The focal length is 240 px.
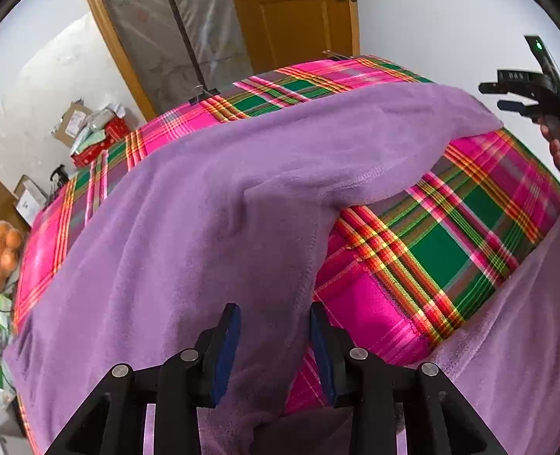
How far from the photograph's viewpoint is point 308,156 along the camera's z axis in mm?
184

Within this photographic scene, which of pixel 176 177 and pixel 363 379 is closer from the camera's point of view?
pixel 363 379

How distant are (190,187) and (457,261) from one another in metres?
0.205

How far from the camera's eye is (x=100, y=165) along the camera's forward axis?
0.924 feet

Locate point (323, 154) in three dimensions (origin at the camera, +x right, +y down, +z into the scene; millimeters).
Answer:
(35, -59, 184)

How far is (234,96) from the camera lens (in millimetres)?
305

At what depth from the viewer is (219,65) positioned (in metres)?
1.379

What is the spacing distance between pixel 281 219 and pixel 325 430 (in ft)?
0.397

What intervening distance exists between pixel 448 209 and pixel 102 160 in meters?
0.445

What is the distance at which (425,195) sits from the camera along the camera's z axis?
0.519ft

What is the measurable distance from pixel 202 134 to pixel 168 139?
9.7 cm

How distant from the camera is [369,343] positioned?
110mm

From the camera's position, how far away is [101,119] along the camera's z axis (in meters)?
0.774

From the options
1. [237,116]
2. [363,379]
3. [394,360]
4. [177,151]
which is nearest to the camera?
[363,379]

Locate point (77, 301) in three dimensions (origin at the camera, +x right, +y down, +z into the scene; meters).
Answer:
(-0.164, 0.055, 0.132)

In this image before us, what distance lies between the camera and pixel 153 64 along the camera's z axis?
109.9 cm

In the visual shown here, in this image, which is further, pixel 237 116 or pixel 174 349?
pixel 237 116

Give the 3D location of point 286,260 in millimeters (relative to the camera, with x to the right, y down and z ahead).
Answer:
(3, 18, 133)

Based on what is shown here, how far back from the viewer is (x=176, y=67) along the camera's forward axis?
1216mm

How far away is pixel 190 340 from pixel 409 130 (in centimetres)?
24.6

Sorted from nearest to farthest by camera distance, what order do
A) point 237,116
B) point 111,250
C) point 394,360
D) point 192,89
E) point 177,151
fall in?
point 394,360 < point 111,250 < point 177,151 < point 237,116 < point 192,89

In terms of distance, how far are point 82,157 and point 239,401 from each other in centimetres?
121.0
